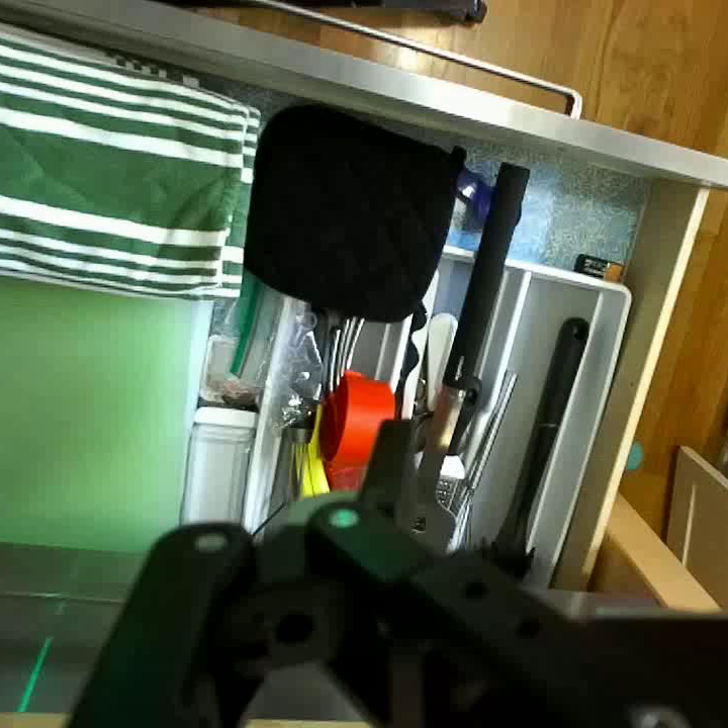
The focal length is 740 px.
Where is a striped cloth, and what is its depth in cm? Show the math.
Pixel: (31, 162)
Edges: (10, 276), (47, 39)
Size in the image = sqrt((47 - 10)^2 + (276 - 39)^2) = 240 px
Physical size: about 18.1 cm
Depth = focal length * physical size / size in the image = 740 * 18.1 / 240 = 55.8 cm
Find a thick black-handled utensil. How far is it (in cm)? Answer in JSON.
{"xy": [490, 267], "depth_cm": 72.2}
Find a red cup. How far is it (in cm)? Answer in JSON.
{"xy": [361, 414], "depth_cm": 69.2}
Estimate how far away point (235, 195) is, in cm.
58.5
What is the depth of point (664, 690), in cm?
7.3
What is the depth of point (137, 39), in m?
0.560
